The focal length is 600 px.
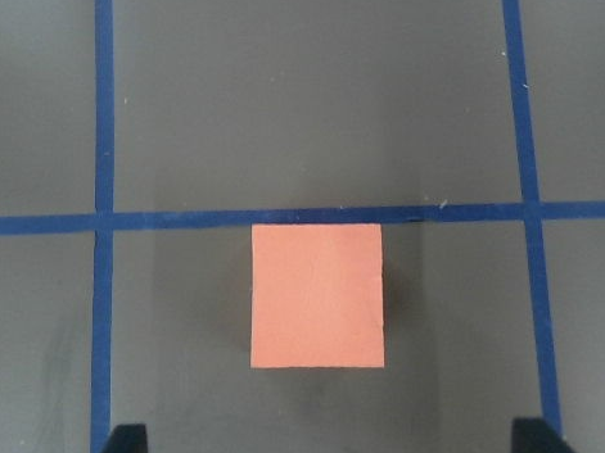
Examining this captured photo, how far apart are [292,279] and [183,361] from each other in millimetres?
89

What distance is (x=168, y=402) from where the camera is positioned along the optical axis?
0.309m

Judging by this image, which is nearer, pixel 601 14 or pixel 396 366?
pixel 396 366

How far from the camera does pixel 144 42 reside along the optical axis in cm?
33.2

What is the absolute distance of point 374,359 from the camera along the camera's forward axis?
0.262 m

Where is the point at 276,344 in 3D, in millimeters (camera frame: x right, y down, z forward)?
(-11, 51, 260)

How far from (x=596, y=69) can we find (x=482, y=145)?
0.083m

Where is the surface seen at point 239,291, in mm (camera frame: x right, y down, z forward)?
(-34, 35, 319)

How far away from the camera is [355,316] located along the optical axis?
26.4 cm

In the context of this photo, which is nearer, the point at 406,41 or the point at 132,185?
the point at 132,185

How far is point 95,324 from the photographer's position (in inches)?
12.24

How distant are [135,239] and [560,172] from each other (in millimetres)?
238

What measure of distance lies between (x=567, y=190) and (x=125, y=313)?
0.252 metres

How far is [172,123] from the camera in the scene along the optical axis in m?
0.327

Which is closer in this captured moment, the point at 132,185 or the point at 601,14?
the point at 132,185

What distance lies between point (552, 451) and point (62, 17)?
12.70 inches

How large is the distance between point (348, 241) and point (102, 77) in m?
0.171

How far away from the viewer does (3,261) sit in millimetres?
311

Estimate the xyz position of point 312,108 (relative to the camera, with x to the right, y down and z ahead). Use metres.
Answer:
(0.006, -0.066, 0.334)

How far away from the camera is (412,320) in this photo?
1.061ft

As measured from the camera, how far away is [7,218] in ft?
1.032
